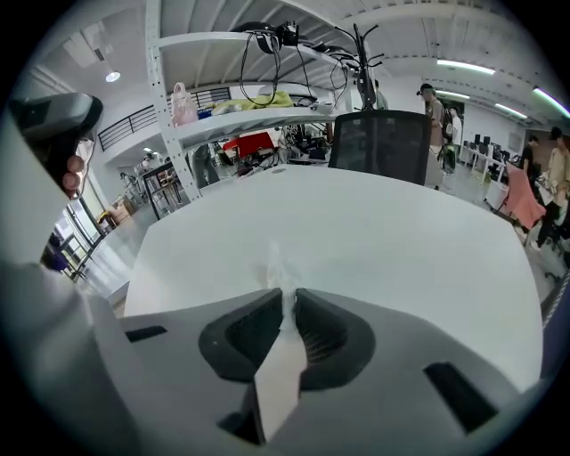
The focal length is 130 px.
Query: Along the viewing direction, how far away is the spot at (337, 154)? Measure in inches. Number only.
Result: 25.9
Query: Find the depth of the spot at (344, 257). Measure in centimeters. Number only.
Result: 15.4
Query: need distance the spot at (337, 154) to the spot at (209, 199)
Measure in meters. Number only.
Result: 0.655
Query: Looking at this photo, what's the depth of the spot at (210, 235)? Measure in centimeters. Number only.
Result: 24.2
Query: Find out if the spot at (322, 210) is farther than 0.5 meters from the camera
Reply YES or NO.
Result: NO.
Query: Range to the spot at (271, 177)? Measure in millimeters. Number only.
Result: 456
